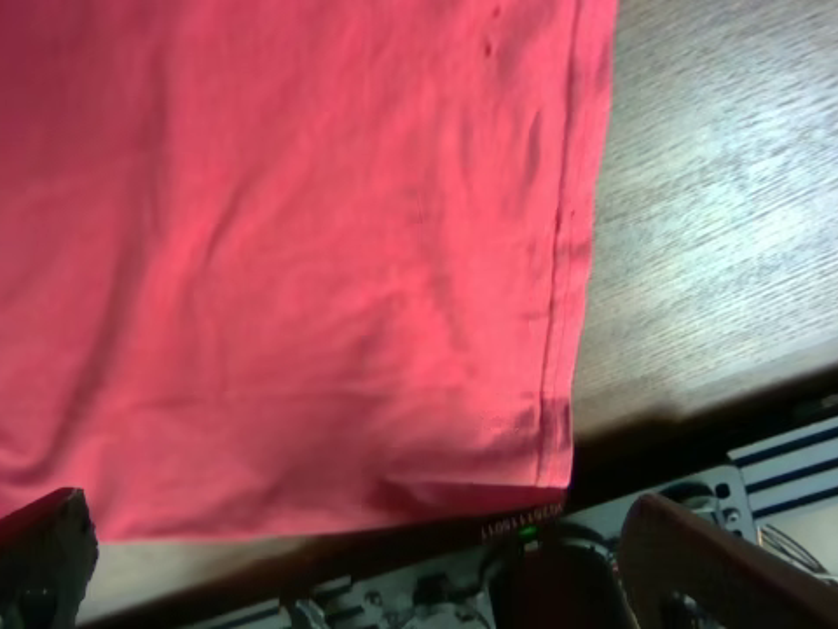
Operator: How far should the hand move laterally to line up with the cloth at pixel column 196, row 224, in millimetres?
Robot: Looks like 67 millimeters left.
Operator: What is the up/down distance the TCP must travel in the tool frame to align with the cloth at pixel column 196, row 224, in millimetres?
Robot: Moving 7 millimeters up aligns it.
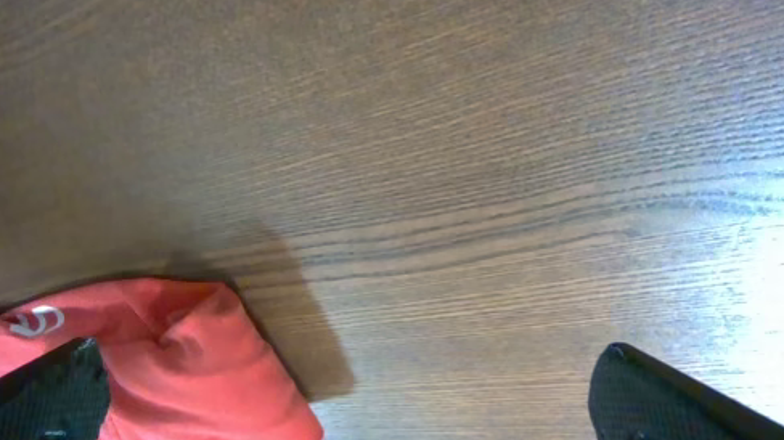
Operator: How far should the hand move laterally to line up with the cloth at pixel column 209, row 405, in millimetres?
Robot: Looks like 76 millimeters left.
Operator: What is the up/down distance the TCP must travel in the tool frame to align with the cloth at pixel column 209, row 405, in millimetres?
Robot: Moving 158 millimeters down aligns it.
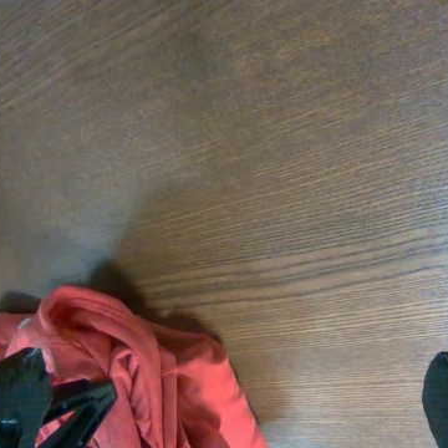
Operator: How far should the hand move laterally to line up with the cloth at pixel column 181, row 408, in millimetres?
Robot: Looks like 42 millimeters left.
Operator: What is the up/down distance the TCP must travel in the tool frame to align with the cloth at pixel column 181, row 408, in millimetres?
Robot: Moving 176 millimeters down aligns it.
